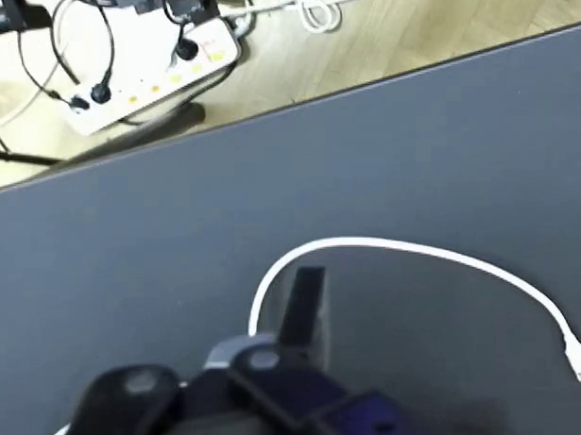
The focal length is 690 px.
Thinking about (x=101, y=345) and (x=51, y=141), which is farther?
(x=51, y=141)

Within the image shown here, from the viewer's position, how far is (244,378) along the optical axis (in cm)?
11.3

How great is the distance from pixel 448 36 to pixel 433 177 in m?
1.068

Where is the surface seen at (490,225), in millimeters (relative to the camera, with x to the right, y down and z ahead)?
(140, 6, 470)

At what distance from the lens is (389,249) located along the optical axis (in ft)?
1.593

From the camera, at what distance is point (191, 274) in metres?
0.514

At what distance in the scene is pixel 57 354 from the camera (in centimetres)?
54.9

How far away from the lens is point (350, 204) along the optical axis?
48.1cm

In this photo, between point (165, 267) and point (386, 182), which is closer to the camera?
point (386, 182)

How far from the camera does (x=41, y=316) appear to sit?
1.779 feet

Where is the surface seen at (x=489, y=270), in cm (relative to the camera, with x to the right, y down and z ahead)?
(14.1, 3.7, 47.5)

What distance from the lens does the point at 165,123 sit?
1464 millimetres

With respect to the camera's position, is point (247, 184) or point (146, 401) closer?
point (146, 401)

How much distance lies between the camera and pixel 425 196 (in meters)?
0.471

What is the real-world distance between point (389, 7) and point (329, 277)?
1.082m

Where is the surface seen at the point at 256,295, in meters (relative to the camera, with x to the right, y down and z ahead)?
(-0.023, 0.056, 0.504)

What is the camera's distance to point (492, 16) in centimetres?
141.6

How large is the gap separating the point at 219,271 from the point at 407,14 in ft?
3.566

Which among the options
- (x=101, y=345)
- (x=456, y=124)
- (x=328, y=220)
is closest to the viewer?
(x=456, y=124)

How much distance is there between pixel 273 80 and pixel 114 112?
1.161ft

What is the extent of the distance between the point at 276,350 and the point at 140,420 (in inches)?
1.01

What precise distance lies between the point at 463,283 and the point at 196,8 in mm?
281

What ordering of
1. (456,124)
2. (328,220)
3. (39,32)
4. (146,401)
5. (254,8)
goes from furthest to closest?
(39,32) > (254,8) > (328,220) > (456,124) > (146,401)
